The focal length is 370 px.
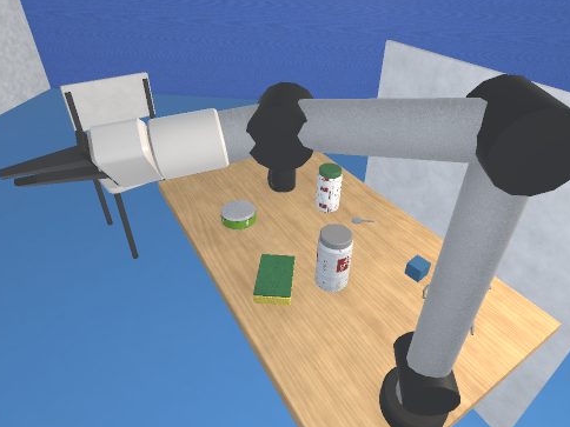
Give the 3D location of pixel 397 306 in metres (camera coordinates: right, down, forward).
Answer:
(0.220, 0.181, 0.719)

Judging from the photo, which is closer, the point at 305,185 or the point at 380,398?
the point at 380,398

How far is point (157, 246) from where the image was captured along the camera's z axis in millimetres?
2170

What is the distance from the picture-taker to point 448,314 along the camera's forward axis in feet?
1.309

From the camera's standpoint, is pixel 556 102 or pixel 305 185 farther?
pixel 305 185

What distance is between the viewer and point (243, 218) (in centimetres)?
88.2

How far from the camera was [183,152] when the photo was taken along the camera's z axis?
372mm

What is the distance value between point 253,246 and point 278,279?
143mm

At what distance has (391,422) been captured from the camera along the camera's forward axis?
538mm

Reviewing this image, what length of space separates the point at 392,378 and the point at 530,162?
16.52 inches

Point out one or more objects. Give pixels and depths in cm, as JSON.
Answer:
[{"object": "sponge", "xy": [274, 280], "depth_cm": 73.4}, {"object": "block", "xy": [417, 268], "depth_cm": 75.4}, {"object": "jar", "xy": [333, 258], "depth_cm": 68.4}]

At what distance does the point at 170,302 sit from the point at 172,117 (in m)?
1.622

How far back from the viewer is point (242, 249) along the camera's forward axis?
846 mm

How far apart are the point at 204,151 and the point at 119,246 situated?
6.567ft

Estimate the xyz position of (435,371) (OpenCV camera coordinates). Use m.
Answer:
(0.188, 0.196, 0.460)

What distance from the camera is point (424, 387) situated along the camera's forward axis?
462mm

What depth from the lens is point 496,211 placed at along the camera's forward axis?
1.017 ft
